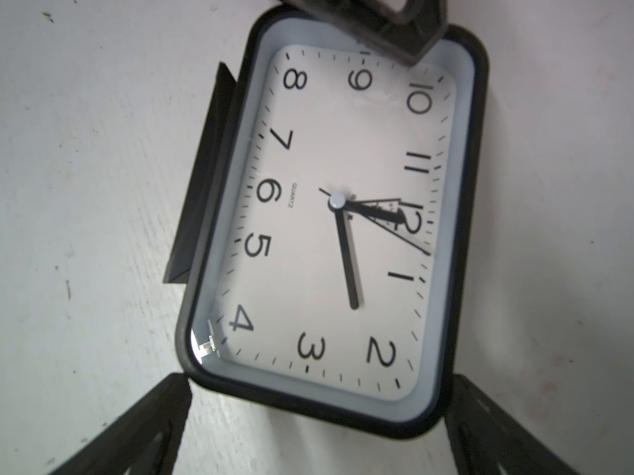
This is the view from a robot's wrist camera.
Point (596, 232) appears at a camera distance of 0.134 metres.
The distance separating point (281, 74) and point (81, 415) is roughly 0.183 metres.
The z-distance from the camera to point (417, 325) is 0.104 metres.
